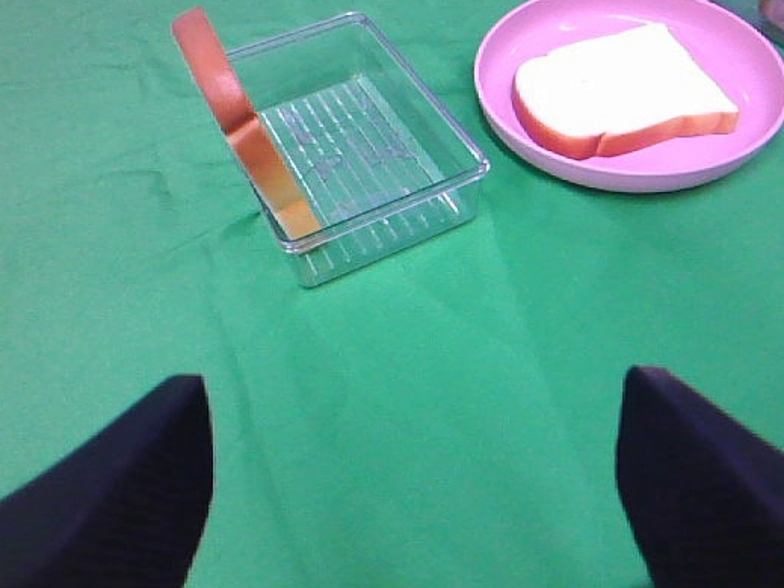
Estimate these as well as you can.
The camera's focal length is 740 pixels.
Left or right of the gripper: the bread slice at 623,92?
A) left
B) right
B
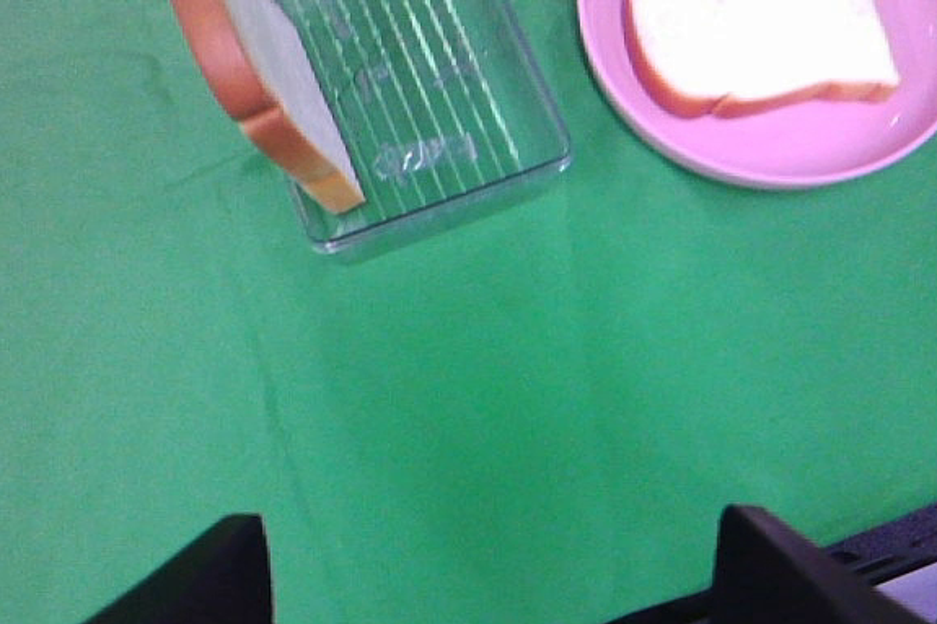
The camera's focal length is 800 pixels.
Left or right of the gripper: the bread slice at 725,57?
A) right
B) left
A
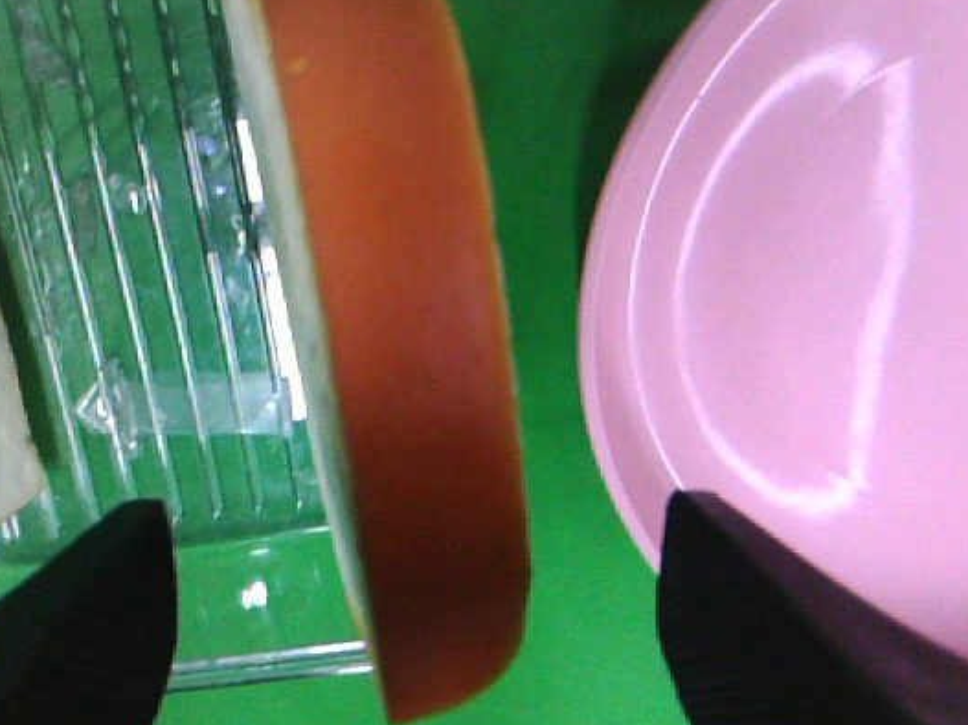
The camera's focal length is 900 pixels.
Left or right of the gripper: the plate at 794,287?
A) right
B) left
A
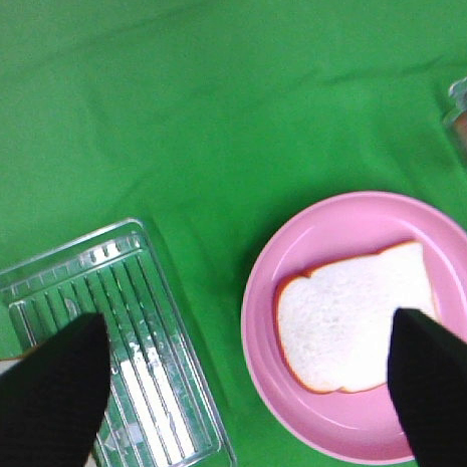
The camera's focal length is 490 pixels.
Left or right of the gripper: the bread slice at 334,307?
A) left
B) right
B
